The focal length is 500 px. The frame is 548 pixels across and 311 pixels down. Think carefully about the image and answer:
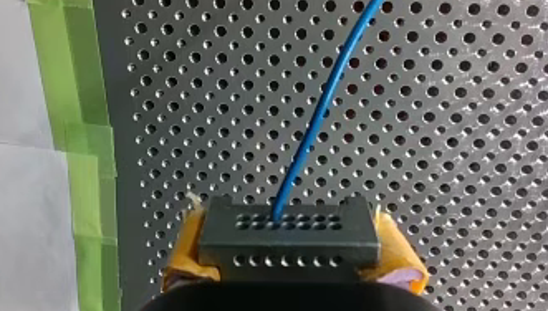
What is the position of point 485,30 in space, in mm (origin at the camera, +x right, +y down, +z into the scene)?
(151, -89, 355)

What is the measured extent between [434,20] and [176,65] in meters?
0.194

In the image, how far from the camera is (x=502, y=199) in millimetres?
404

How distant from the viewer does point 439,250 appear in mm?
428

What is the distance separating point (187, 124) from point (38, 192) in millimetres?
155

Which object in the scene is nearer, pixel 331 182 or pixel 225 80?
pixel 225 80

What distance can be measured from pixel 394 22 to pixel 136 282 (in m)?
0.325

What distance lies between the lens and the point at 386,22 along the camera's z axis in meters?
0.359

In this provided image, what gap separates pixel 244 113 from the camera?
0.397 meters

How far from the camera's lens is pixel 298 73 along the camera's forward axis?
37.9 centimetres

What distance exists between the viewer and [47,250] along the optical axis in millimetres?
472

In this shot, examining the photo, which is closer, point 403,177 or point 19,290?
point 403,177

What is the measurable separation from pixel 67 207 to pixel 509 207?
0.379 metres

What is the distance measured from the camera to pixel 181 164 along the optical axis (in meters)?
0.418

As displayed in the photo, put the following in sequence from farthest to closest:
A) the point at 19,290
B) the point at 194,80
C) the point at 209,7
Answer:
1. the point at 19,290
2. the point at 194,80
3. the point at 209,7

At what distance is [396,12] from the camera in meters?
0.356

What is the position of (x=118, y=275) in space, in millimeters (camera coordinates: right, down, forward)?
(-146, 113, 471)

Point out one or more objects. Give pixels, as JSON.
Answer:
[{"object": "black connector", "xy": [288, 224]}, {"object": "blue cable", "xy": [340, 66]}]
